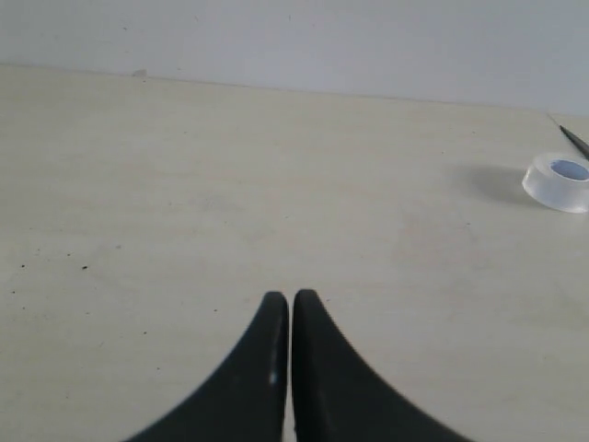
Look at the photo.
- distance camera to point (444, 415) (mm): 267
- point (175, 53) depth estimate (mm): 632
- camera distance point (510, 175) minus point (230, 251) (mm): 136
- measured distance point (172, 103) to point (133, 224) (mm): 256
